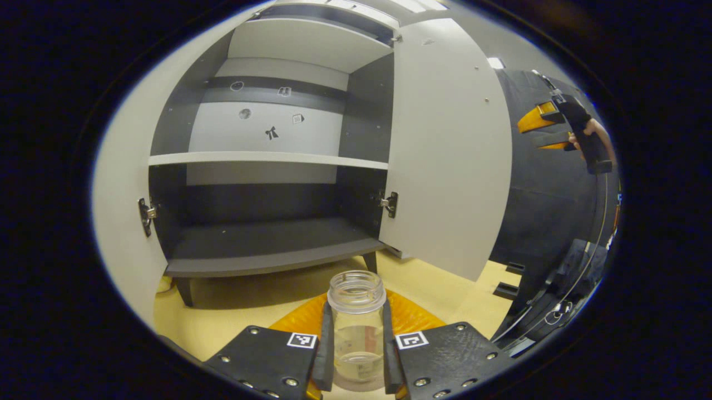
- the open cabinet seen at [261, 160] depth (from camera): 9.1 inches
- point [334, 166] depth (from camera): 22.8 inches
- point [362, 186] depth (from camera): 18.4 inches
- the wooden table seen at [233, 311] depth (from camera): 8.9 inches
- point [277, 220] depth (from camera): 19.1 inches
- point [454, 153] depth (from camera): 9.9 inches
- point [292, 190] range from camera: 20.6 inches
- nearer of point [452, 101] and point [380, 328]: point [380, 328]
